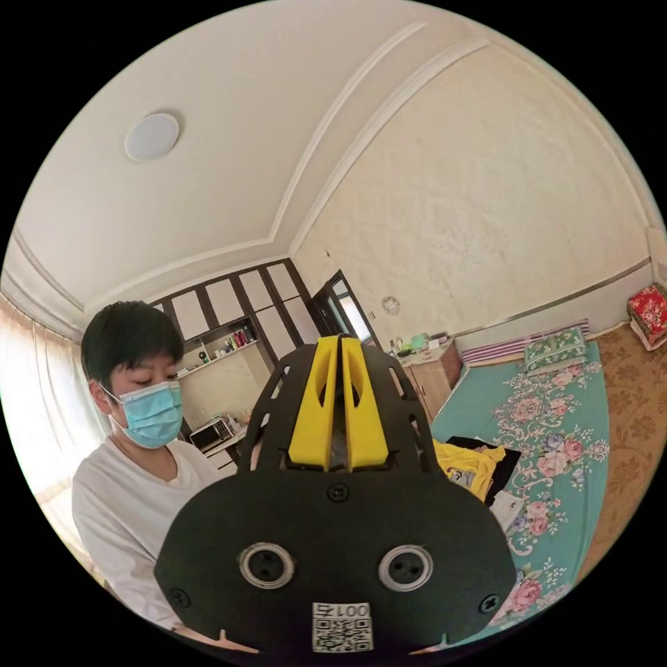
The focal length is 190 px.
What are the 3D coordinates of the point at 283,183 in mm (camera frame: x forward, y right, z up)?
(1593, -535, 1605)

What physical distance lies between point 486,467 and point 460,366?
1.171 meters

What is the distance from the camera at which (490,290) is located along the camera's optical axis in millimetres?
1209

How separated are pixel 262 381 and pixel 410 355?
2177 millimetres

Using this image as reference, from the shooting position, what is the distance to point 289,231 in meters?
2.522

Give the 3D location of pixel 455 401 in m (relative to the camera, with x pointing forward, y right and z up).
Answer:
(1.210, 0.866, -0.449)

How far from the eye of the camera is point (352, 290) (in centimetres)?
239.9

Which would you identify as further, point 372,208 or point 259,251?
point 259,251

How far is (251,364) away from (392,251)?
246.4cm

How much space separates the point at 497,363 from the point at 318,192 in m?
2.610

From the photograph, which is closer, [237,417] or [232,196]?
[232,196]

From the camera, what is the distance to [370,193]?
5.275 feet

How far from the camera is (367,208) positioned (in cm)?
172.3

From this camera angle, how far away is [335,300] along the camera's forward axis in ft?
8.864

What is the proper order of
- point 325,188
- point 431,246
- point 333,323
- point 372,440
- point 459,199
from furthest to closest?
point 333,323, point 325,188, point 431,246, point 459,199, point 372,440

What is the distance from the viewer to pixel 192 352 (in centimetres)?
237.4

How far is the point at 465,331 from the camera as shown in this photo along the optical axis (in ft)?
4.945

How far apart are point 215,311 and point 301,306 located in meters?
1.292

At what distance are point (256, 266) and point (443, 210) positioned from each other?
2.603 m

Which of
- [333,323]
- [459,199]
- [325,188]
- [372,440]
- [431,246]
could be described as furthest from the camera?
[333,323]

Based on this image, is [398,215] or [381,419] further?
[398,215]

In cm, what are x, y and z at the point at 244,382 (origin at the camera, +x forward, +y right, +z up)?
(271.4, -136.7, -64.4)

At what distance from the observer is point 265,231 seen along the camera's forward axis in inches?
88.39
